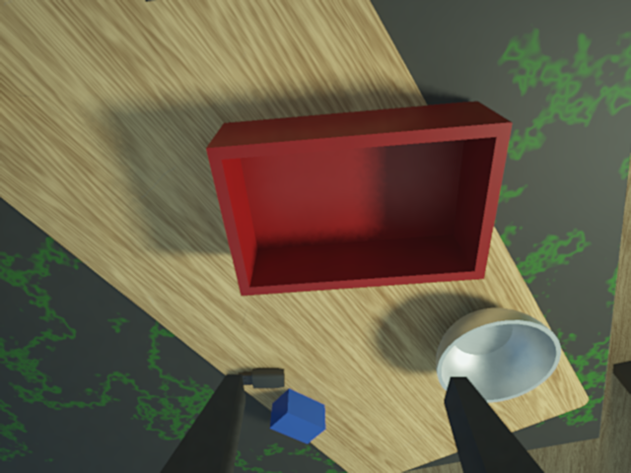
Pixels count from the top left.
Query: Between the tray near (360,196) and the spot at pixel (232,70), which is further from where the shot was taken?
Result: The tray near (360,196)
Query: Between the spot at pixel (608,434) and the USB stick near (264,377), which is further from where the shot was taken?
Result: The spot at pixel (608,434)
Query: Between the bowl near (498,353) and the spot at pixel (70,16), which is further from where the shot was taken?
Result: The bowl near (498,353)
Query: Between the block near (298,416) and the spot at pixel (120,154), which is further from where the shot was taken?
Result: The block near (298,416)
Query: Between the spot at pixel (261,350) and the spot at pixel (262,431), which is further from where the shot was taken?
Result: The spot at pixel (262,431)
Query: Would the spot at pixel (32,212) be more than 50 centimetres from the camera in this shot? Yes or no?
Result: No
